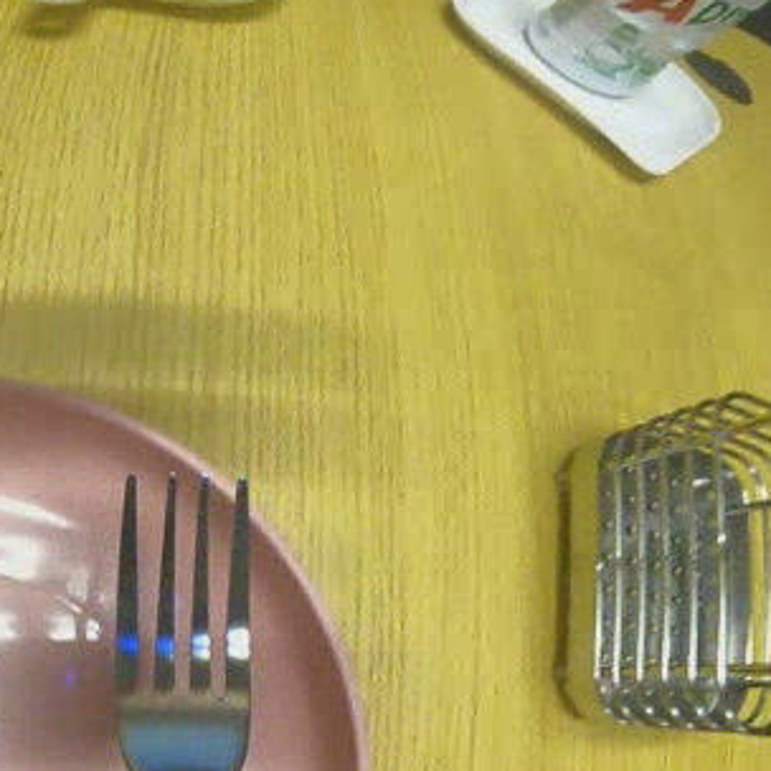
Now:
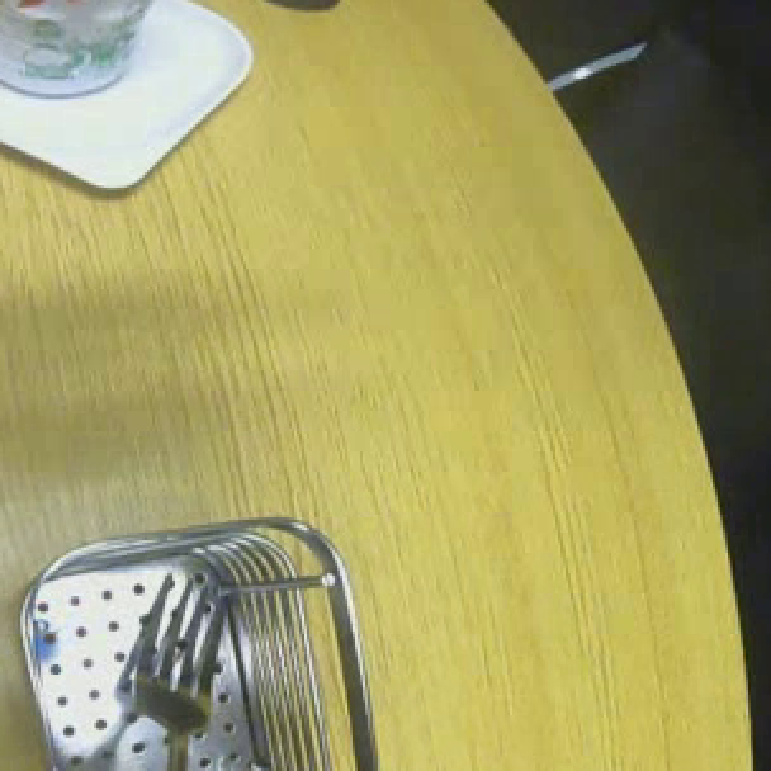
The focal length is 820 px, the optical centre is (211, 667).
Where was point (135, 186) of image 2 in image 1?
[656, 177]
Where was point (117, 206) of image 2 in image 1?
[637, 187]
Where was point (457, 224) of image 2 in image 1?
out of view
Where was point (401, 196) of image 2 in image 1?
out of view
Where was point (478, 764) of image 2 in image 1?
out of view
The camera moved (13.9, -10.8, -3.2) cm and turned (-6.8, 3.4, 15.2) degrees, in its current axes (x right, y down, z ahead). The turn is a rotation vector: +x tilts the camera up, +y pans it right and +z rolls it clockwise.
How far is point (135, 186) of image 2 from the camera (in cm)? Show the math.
Same point in image 1: (656, 177)
Lens distortion: too large to triangulate
Depth ≈ 27.4 cm
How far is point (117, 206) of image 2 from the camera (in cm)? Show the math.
Same point in image 1: (637, 187)
Lens distortion: too large to triangulate
Depth ≈ 27.3 cm
